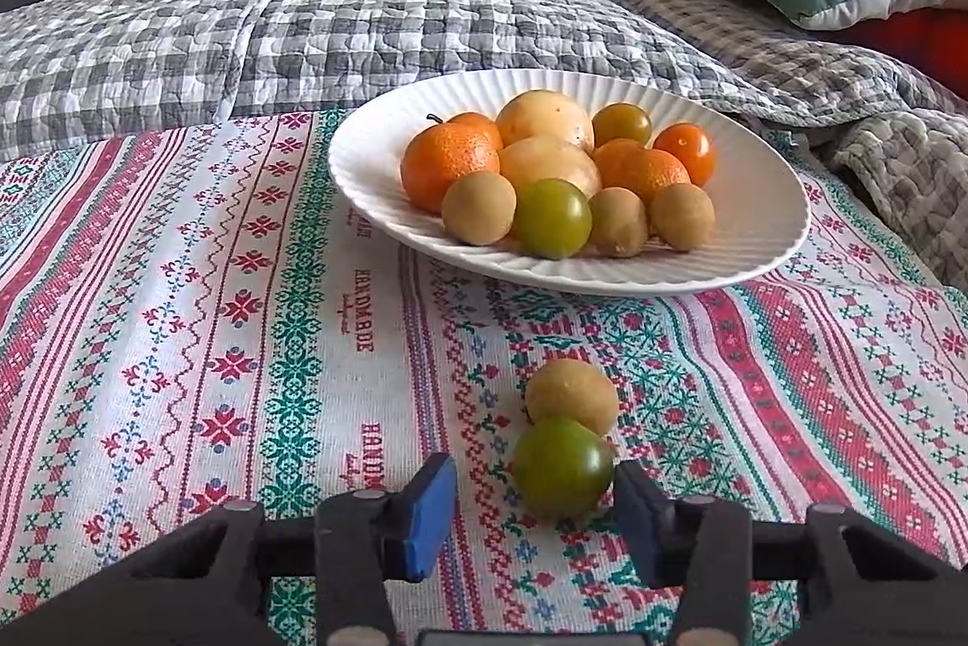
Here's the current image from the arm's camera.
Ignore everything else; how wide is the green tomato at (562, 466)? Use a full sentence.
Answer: The green tomato at (562, 466) is approximately 2.7 centimeters in width.
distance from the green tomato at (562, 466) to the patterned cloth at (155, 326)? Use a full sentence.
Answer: The estimated distance from the patterned cloth at (155, 326) to the green tomato at (562, 466) is 15.8 centimeters.
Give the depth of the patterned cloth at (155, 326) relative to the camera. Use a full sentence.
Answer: The patterned cloth at (155, 326) lies at roughly 19.0 centimeters from the camera.
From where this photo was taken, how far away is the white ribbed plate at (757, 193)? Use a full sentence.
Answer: The z-distance from the camera to the white ribbed plate at (757, 193) is 25.5 centimeters.
